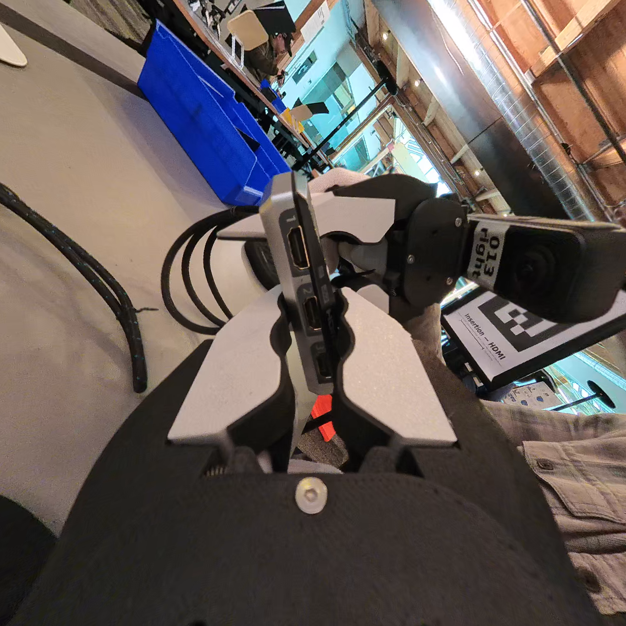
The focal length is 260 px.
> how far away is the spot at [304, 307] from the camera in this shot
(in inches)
Approximately 4.0 inches.
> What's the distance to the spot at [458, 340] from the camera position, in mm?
Approximately 641 millimeters.
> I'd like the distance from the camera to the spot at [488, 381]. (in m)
Approximately 0.552 meters.
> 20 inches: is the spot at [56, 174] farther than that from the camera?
No.
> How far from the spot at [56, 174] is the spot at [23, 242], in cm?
Approximately 9.6 centimeters.
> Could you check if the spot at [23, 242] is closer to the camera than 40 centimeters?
Yes.
